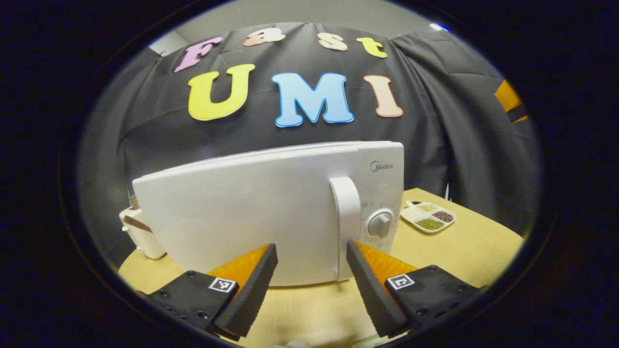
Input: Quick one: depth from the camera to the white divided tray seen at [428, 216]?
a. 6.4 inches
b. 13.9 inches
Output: b
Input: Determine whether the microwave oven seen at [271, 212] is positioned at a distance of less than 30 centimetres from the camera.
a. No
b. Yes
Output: b
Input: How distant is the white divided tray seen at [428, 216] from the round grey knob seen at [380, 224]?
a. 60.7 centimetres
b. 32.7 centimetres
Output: b
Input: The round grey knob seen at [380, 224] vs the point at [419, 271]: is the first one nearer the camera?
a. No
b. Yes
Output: a
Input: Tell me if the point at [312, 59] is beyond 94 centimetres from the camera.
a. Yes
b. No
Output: b
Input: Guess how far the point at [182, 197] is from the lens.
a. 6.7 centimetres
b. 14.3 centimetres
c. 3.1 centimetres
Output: b
